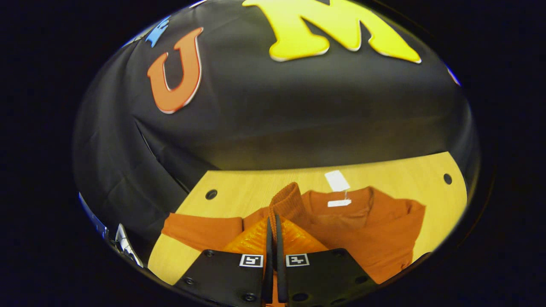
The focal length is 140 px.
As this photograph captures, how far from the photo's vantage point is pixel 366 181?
31.6 centimetres

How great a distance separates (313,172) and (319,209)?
154 millimetres

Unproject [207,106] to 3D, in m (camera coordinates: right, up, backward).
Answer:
(-0.180, 0.154, -0.318)

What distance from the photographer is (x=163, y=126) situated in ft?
1.290

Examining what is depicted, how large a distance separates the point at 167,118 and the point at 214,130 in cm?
21.0

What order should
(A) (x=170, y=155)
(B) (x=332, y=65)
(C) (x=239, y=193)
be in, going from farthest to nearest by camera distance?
(A) (x=170, y=155), (C) (x=239, y=193), (B) (x=332, y=65)

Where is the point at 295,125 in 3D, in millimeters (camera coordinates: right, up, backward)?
(53, 83, -314)

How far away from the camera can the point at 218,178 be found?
1.800 ft

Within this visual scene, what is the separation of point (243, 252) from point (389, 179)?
412mm

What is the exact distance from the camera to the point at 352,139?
30.5 cm

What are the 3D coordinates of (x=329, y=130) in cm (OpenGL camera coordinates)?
(13.4, 7.1, -30.3)

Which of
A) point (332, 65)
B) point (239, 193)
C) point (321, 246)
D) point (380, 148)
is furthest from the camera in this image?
point (239, 193)

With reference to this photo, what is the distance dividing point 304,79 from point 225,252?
30.8 cm

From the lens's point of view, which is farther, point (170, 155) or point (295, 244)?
point (170, 155)

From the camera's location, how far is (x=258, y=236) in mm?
92

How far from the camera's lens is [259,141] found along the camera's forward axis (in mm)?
377

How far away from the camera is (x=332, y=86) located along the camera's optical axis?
223 mm

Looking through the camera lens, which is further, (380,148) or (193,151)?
(193,151)

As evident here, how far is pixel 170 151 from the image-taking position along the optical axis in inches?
20.75

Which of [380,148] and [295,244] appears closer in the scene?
[295,244]

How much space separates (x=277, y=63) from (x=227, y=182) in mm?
471

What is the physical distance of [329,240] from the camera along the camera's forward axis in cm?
20.9

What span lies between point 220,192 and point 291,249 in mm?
451
